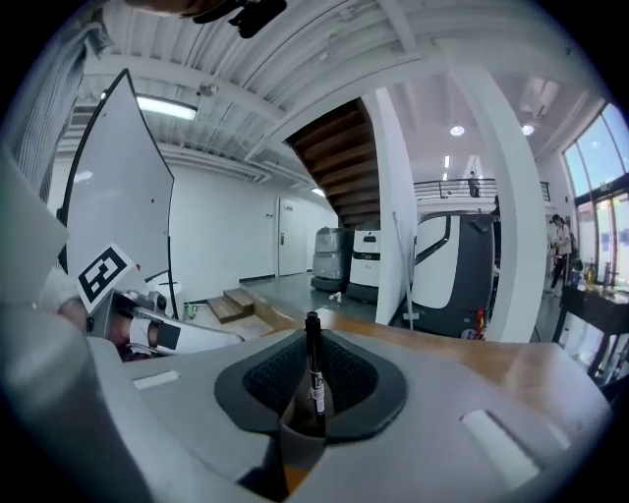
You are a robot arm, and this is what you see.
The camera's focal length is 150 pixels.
Pixel (366,254) appears at a camera distance of 1.8m.
The distance from the camera to pixel (243,251) minus the distance to pixel (369,125) comes out to 1.4m.
Comparing pixel (345,167) with pixel (390,148), the nearer to the camera is pixel (390,148).
The range from the camera to pixel (353,165) is 2.1m.
